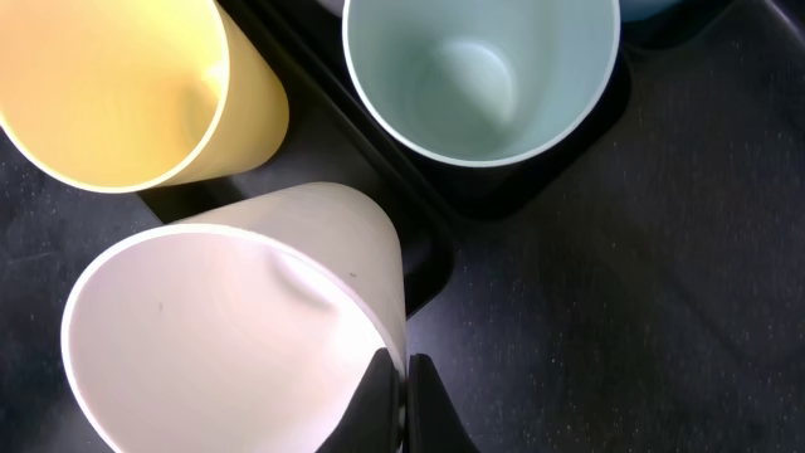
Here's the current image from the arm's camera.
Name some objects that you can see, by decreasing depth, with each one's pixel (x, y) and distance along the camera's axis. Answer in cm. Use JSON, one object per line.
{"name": "black plastic tray", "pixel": [320, 144], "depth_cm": 20.0}
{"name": "black plastic tray", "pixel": [312, 33], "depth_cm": 19.4}
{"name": "light green cup", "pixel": [467, 83], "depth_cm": 19.1}
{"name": "black plastic tray", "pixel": [672, 28], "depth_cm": 18.2}
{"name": "yellow cup", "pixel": [102, 96], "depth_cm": 14.3}

